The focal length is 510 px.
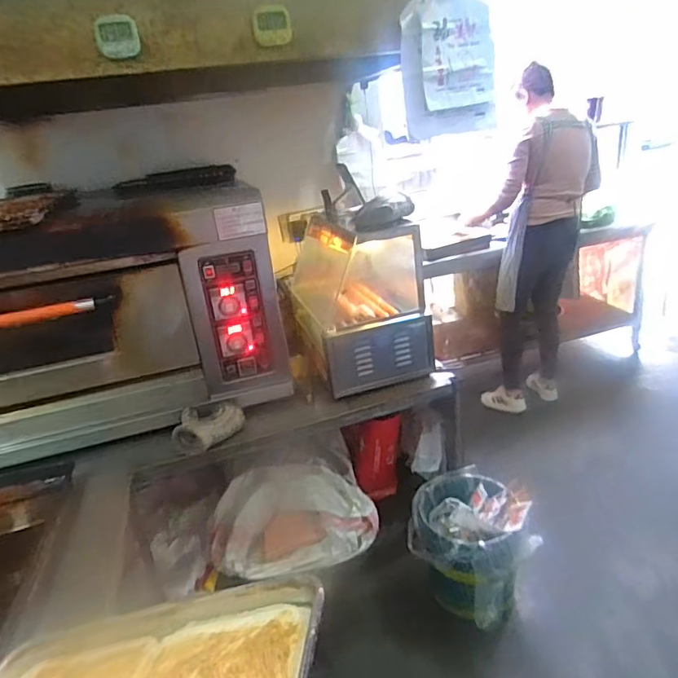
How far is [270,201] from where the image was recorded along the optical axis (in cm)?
227.9

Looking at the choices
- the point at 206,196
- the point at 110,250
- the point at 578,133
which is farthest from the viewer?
the point at 578,133

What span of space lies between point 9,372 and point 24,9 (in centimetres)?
87.3

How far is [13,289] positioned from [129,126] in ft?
3.481

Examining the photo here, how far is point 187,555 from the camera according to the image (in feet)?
5.407

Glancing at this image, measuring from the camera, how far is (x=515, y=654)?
1.416 meters

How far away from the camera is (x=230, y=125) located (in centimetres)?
212.7

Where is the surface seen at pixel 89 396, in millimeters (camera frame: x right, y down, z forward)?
(-733, 169, 1493)

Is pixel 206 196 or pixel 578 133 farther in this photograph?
pixel 578 133

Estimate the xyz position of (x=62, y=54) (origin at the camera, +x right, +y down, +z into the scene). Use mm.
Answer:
(-571, -587, 1049)

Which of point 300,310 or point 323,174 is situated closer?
point 300,310

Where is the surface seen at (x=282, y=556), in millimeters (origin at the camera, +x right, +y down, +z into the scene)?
(-179, 688, 1604)

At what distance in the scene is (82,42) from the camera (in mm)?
1053

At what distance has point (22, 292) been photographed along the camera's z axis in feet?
4.217

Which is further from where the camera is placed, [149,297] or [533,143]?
[533,143]

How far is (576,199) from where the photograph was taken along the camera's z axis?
2.216 m

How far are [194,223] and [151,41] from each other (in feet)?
1.315

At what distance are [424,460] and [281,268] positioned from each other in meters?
1.047

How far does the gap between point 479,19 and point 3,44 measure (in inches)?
40.45

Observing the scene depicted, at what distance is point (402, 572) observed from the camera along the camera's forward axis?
1571mm

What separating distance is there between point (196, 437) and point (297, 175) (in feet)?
4.352

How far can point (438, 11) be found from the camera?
3.829ft

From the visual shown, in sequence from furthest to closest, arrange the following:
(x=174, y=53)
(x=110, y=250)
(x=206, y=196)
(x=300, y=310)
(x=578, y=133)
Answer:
(x=578, y=133) > (x=300, y=310) > (x=206, y=196) > (x=110, y=250) > (x=174, y=53)
